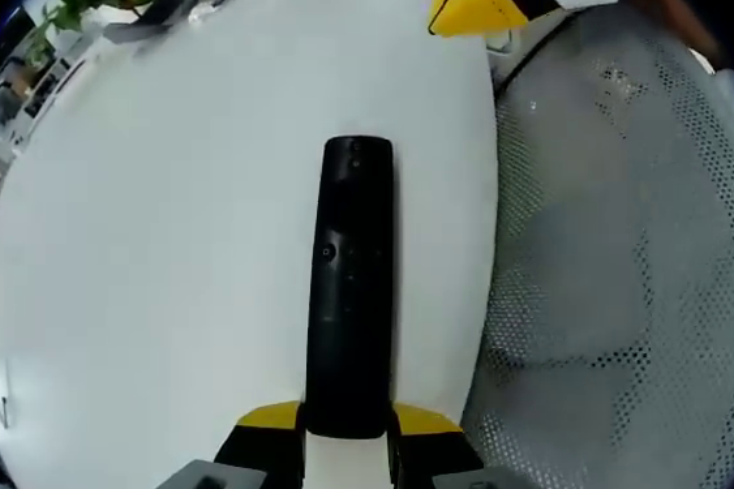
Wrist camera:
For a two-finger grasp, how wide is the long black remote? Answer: about 0.035m
